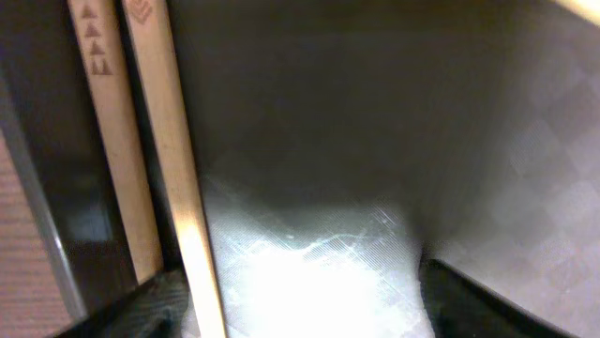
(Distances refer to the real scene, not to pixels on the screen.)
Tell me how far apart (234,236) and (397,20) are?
0.072 m

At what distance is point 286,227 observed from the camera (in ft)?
0.299

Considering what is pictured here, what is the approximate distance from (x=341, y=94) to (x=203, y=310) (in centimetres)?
7.9

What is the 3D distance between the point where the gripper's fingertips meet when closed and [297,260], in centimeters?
0.5

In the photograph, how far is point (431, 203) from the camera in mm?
89

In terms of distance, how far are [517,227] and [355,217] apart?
2.02 inches

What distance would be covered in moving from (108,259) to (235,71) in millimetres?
64

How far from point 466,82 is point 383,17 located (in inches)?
1.05

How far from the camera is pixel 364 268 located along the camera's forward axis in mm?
98

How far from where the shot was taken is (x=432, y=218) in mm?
92

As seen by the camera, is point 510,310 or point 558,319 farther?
point 558,319

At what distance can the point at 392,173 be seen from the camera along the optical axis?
0.280 ft

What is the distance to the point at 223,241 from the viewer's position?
0.303ft

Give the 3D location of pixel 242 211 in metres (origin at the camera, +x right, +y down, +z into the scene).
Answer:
(-0.017, 0.012, 0.089)

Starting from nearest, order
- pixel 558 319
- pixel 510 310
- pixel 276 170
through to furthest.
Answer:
pixel 510 310 < pixel 276 170 < pixel 558 319

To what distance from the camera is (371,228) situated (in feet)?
0.303

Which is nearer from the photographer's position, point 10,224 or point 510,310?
point 510,310

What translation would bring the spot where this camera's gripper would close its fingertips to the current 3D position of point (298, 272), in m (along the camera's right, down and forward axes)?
(0.000, -0.001, 0.003)

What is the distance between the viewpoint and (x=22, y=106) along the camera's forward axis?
0.220ft

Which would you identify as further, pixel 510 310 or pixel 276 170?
pixel 276 170

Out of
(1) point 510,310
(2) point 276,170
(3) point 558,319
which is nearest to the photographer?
(1) point 510,310

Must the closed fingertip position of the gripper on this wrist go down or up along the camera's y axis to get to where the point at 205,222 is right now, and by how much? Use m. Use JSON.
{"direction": "up", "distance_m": 0.018}

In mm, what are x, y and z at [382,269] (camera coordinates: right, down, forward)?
(26, 32, 99)

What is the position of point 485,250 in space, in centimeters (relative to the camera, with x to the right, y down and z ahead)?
(5.9, 2.6, 9.7)

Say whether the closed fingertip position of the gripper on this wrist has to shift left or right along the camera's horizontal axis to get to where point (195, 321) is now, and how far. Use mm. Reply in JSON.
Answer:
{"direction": "left", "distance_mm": 35}

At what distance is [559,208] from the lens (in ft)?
0.302
